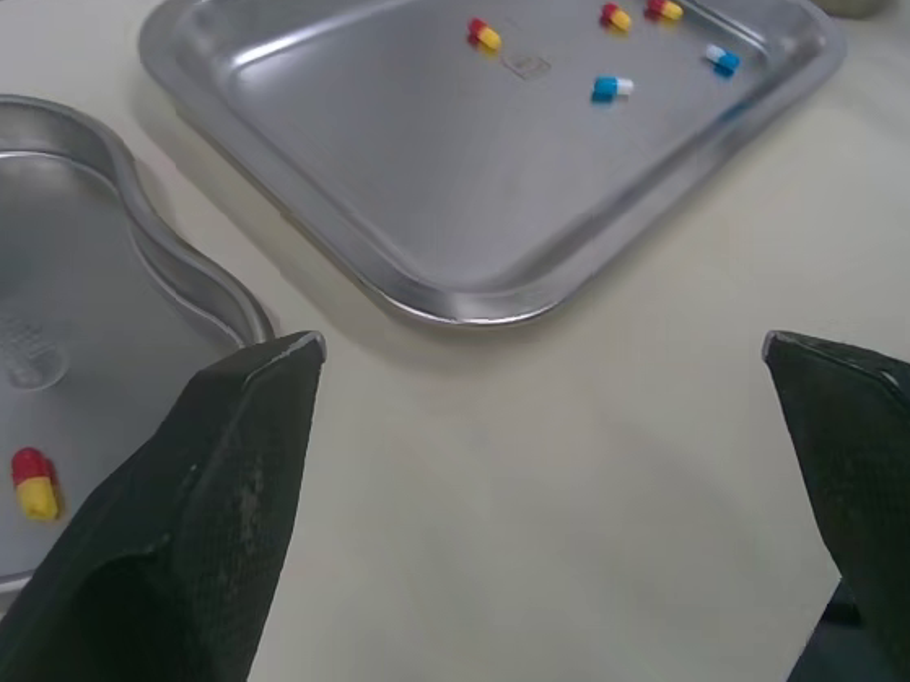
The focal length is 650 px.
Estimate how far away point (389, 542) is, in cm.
17.4
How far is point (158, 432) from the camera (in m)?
0.07
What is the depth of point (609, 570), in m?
0.18
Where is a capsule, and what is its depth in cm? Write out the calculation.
Position in the image: (30, 469)
Endpoints: (28, 447), (39, 520)
Apparent span = sqrt((39 - 28)**2 + (520 - 447)**2) = 74 px
True span ~ 2.0 cm
Distance from the camera = focal length * true span / apparent span = 650 * 2.0 / 74 = 17.6 cm
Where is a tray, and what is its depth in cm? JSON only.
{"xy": [458, 173], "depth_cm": 26.1}
